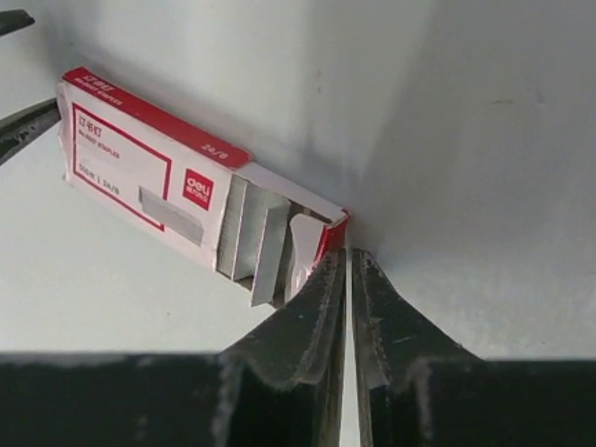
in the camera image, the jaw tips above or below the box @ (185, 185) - below
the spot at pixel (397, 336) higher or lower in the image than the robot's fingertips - lower
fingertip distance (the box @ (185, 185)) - 5 centimeters
